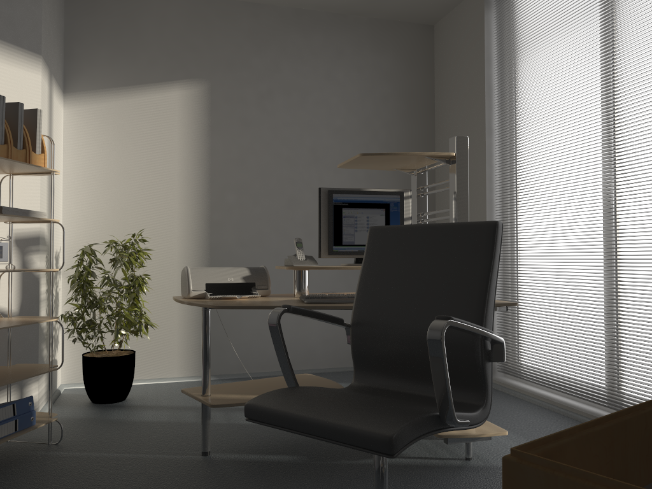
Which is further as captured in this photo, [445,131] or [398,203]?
[445,131]

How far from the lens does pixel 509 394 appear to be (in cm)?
386

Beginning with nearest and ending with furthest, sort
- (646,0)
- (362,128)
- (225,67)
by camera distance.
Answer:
(646,0) → (225,67) → (362,128)

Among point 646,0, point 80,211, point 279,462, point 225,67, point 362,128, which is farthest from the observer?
point 362,128

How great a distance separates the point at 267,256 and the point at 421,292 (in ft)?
9.27

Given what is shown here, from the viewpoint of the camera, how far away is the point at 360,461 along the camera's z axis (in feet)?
8.47

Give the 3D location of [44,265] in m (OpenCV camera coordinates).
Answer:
(-1.73, 0.13, 3.48)

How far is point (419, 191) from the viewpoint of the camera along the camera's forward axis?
3.37m

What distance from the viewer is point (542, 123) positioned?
3.67 meters

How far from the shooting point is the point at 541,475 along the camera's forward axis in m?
0.23

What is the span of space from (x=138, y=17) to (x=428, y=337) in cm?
389

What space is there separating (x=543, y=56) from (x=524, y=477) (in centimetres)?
393

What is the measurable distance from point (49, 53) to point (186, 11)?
1209 mm

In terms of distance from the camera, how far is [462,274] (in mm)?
1741

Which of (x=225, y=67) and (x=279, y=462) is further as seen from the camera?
(x=225, y=67)

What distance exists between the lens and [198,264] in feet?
14.3

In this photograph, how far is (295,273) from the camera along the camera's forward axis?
9.46ft

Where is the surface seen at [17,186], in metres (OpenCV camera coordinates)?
(-1.72, -0.33, 3.15)

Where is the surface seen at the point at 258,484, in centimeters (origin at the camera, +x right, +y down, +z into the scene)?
(-28, 99, 232)

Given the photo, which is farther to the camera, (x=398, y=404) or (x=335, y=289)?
(x=335, y=289)

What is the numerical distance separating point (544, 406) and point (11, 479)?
291cm

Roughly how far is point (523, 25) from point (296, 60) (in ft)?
5.79

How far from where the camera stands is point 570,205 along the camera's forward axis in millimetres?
3593
